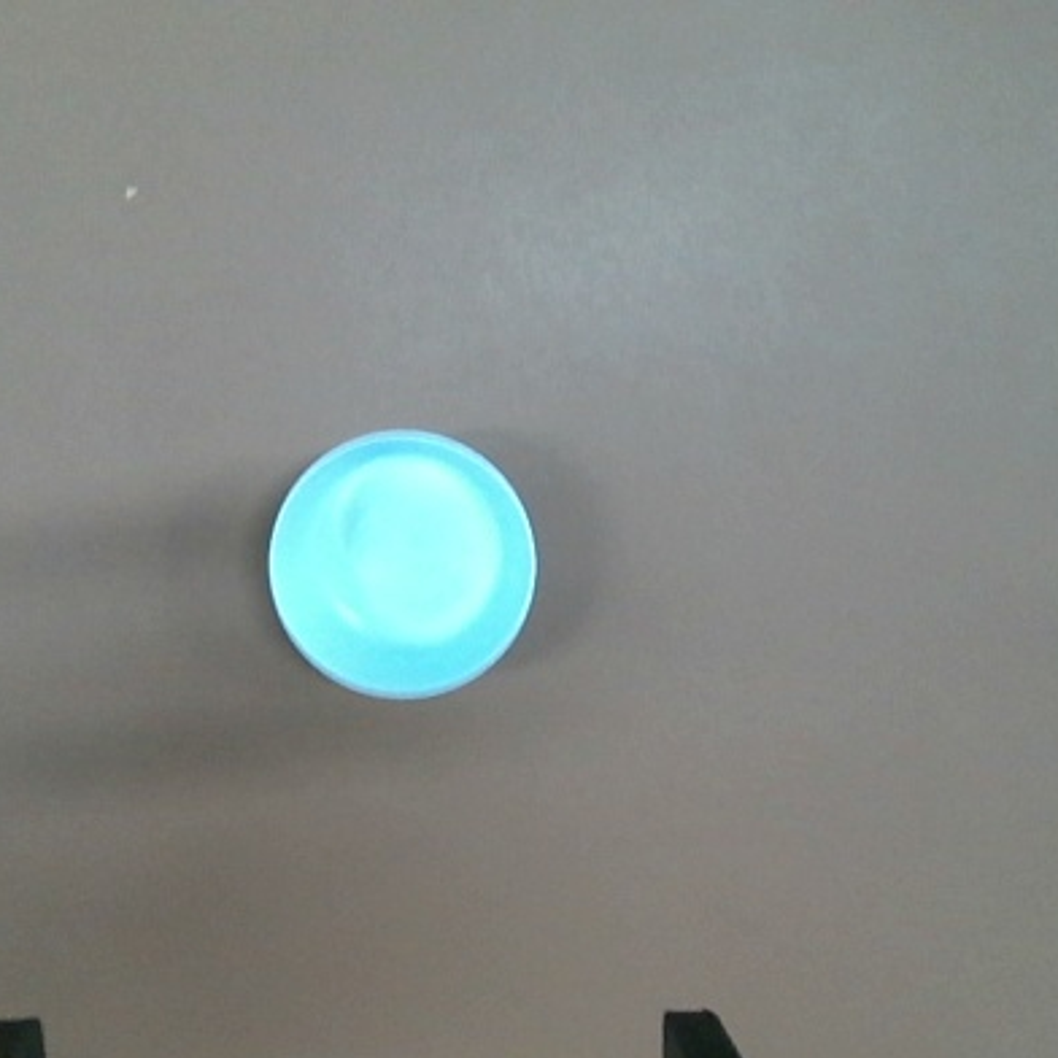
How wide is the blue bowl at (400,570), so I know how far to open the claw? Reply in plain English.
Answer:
126 mm or so.
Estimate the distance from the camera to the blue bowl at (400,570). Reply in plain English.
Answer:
That's 512 mm.
